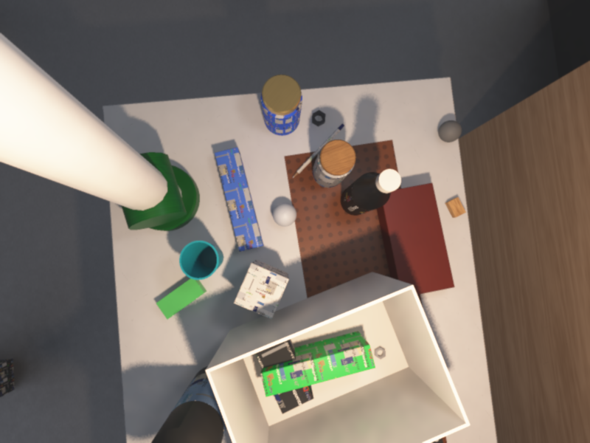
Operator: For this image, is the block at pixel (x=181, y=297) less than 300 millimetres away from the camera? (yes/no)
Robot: no
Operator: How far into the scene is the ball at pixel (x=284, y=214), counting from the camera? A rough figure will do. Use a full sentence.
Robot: From the lens, the ball at pixel (x=284, y=214) is about 656 millimetres away.
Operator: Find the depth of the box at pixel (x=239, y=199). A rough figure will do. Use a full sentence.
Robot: The range from the camera to the box at pixel (x=239, y=199) is 663 millimetres.
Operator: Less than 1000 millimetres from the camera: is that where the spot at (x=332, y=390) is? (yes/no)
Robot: yes
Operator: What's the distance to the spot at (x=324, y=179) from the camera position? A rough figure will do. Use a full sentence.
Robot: The distance from the camera to the spot at (x=324, y=179) is 633 millimetres.
